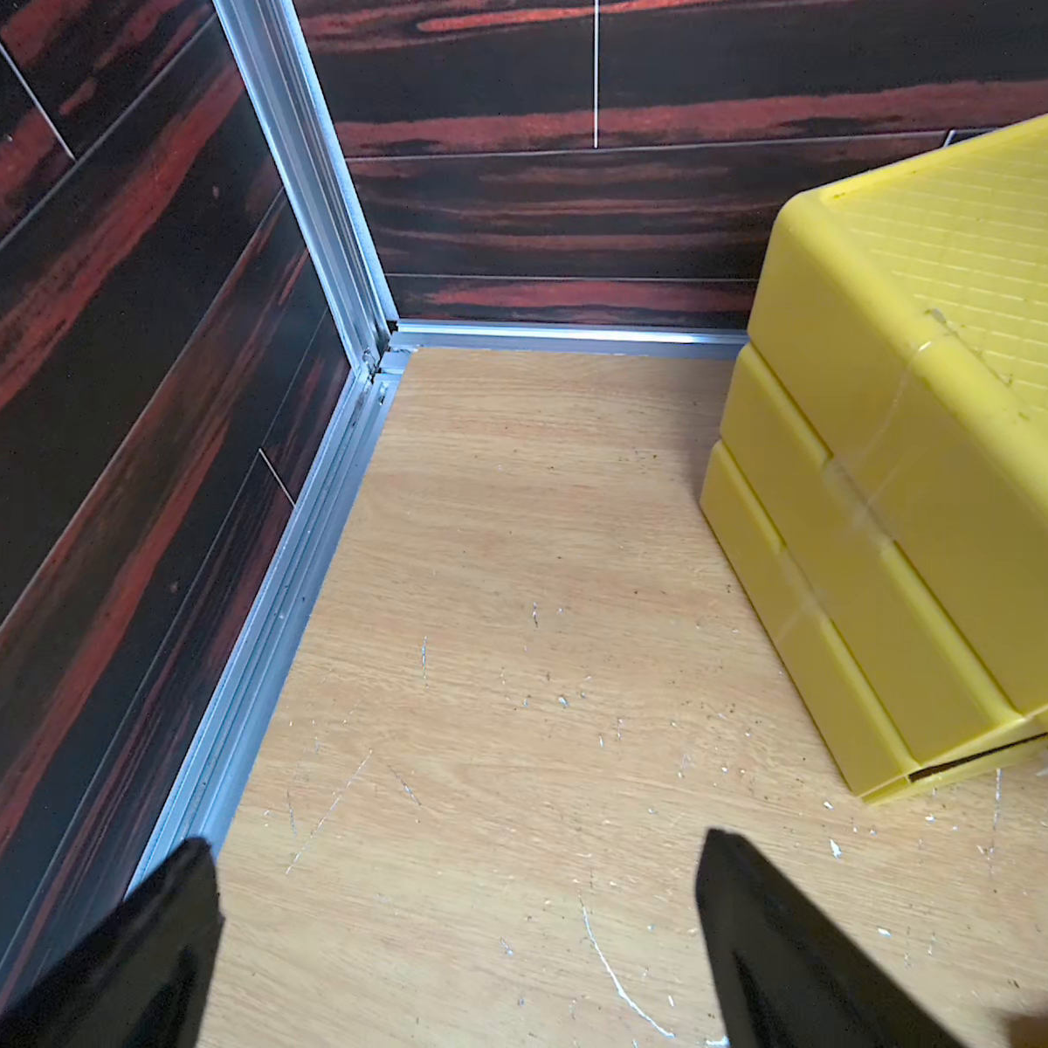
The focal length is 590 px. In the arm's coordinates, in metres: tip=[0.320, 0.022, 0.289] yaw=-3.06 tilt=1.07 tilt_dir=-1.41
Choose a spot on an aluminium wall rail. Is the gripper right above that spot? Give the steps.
Aluminium wall rail: pixel (279, 616)
Where the gripper would land: (525, 930)
Error right in the image ≈ -0.182 m
Error up in the image ≈ 0.202 m
Image right, in the arm's axes = (cos(yaw), sin(yaw)) = (cos(-3.06), sin(-3.06)) = (-0.997, -0.082)
Image up, in the arm's axes = (-sin(yaw), cos(yaw)) = (0.082, -0.997)
Move = error right · image right + error up · image up = -0.182 · (-0.997, -0.082) + 0.202 · (0.082, -0.997) = (0.198, -0.186) m
Target = tip + move = (0.320, 0.022) + (0.198, -0.186) = (0.518, -0.164) m
Distance to move = √(0.198² + (-0.186)²) = 0.272 m
Lined up (within 0.02 m)? 0.272 ≥ 0.02, so no
